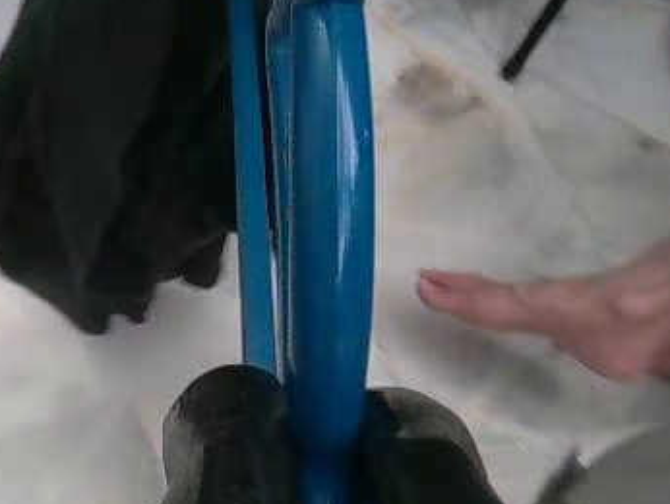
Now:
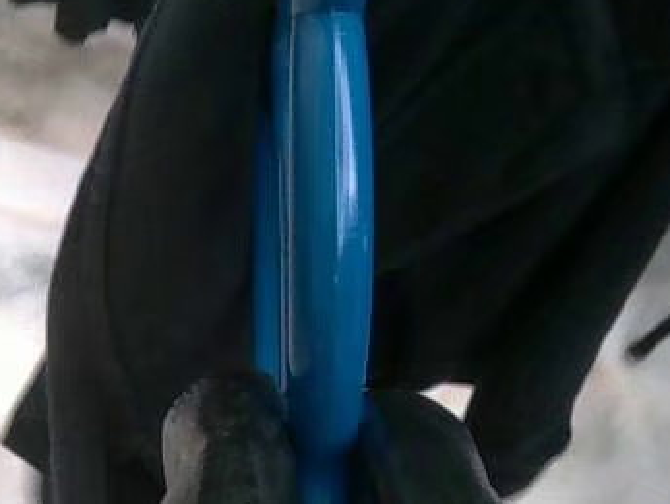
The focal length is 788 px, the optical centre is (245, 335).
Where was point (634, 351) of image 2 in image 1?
[507, 72]
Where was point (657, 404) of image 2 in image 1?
[542, 113]
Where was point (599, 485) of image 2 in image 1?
[506, 206]
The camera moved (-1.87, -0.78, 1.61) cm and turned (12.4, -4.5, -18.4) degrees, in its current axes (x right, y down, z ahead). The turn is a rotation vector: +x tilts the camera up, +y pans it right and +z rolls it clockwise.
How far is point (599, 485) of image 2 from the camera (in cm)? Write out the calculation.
Same point in image 1: (506, 206)
Lens distortion: small
Corrected for the turn = (506, 206) rotated by (-12.4, 4.5, 18.4) degrees = (577, 475)
Shift in x = 577 - 599 = -22 px
Pixels from centre = 577 - 245 = 332 px
Depth = (focal length * move right - pixels from centre * move ahead) / shift = (788 * (-1.87) - 332 * 1.61) / (-22) = (-1473.56 - 534.52) / (-22) = -2008.08 / (-22) = 91.3 cm
